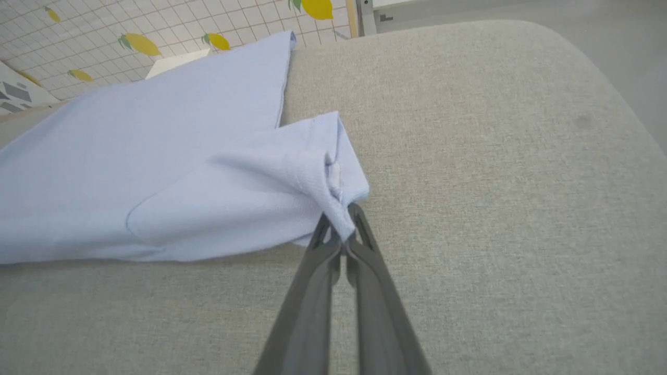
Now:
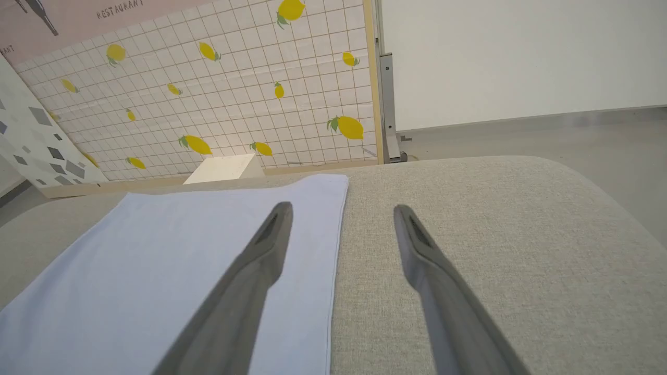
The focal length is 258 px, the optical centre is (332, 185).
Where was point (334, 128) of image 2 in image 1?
[297, 6]
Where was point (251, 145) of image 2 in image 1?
[203, 37]
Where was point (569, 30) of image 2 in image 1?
out of view
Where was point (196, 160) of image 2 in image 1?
[146, 64]
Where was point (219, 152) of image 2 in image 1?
[169, 51]
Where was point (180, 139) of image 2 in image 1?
[120, 40]
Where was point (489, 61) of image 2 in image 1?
out of view
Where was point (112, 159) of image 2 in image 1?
[53, 73]
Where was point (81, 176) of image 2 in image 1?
[27, 99]
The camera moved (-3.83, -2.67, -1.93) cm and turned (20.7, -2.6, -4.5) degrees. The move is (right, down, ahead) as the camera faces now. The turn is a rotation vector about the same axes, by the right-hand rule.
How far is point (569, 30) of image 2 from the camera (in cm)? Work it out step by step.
In image 1: out of view, so can't triangulate
Depth by eye ~ 69.8 cm
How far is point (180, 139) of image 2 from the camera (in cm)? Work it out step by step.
In image 1: (120, 40)
Lens distortion: too large to triangulate
Depth by eye ~ 91.4 cm
